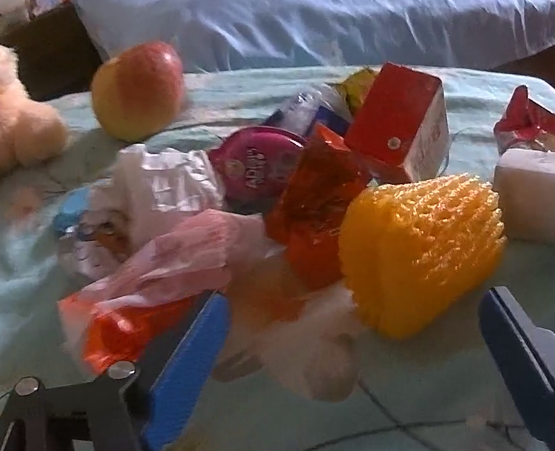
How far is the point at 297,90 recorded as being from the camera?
0.32 metres

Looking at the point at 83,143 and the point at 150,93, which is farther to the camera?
the point at 83,143

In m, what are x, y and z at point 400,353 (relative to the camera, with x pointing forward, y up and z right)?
(0.146, -0.055, 0.050)

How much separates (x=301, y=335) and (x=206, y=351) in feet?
0.23

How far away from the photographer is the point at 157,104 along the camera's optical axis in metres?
0.27

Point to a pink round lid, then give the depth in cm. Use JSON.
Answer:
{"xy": [258, 165], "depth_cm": 21.3}

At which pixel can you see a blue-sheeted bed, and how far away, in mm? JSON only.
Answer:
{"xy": [337, 7], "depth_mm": 431}

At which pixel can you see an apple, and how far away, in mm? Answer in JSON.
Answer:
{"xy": [140, 89], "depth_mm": 255}

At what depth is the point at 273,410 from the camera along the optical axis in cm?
13.9

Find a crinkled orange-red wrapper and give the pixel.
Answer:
(319, 202)

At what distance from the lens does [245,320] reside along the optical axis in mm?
170

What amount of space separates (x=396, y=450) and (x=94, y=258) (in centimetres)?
17.2

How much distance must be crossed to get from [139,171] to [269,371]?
11.7cm

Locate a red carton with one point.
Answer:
(398, 129)

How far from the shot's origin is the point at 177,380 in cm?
8.0

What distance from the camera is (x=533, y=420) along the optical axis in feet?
0.20

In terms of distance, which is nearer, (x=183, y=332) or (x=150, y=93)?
(x=183, y=332)

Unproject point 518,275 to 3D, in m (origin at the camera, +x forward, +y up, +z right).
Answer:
(0.160, -0.028, 0.120)

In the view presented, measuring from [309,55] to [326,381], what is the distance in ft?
1.23

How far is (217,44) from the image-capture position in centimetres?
38.3

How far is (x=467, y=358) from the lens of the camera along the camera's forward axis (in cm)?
13.7

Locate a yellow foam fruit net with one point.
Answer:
(422,256)

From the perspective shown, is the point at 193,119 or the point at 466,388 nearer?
the point at 466,388
